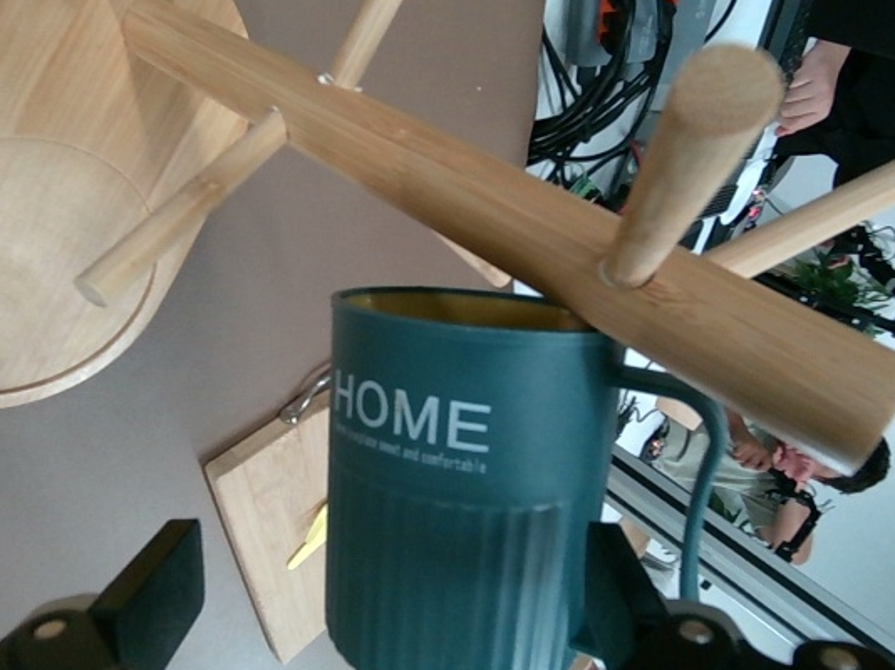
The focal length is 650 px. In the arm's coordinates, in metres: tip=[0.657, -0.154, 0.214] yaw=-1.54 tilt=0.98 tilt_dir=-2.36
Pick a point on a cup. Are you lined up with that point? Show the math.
Cup: at (463, 491)
Spot straight below the gripper: (393, 559)
Offset right in the image ≈ 0.015 m
Offset up in the image ≈ 0.027 m
Image right, in the arm's axes = (cos(yaw), sin(yaw)) = (cos(-1.54), sin(-1.54)) = (0.031, -1.000)
Image up, in the arm's axes = (-sin(yaw), cos(yaw)) = (1.000, 0.031)
Move = offset right × image right + offset up × image up = 0.015 × (0.031, -1.000) + 0.027 × (1.000, 0.031) = (0.027, -0.014) m
Goal = tip + move = (0.657, -0.154) + (0.027, -0.014) = (0.684, -0.168) m
Length of the move = √(0.027² + (-0.014)²) = 0.030 m
Lined up (within 0.02 m)? 0.030 ≥ 0.02, so no
